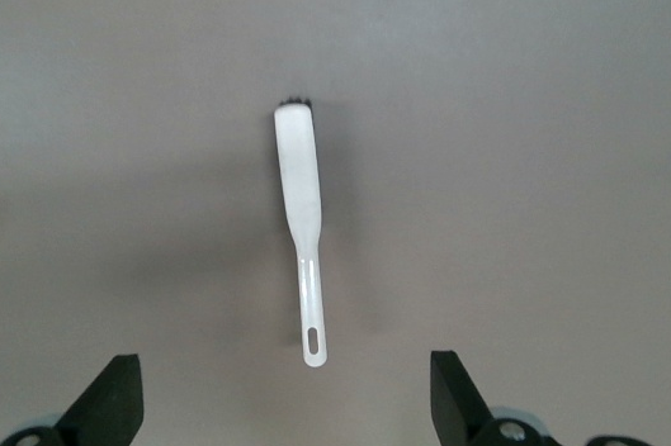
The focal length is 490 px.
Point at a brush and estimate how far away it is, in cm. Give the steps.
Position in the image: (301, 209)
Edges: (291, 102), (320, 365)
Size in the image = sqrt((320 - 291)^2 + (365 - 102)^2) = 265 px
Actual size: about 30.0 cm
Depth = focal length * actual size / size in the image = 490 * 30.0 / 265 = 55.5 cm
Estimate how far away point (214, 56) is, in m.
0.534
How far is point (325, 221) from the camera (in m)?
0.577
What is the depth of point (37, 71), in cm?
54.2
